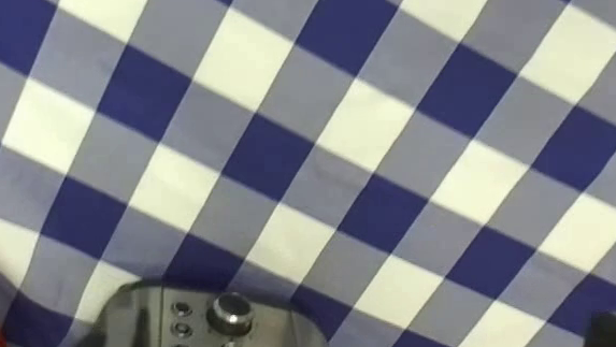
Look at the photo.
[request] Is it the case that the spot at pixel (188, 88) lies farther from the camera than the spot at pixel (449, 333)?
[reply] Nope
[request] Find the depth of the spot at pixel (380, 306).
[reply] Approximately 50.2cm
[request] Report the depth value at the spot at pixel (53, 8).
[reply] Approximately 40.5cm
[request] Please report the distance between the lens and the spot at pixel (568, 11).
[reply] Approximately 44.3cm
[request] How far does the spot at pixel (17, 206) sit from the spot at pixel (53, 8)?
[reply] Approximately 11.8cm
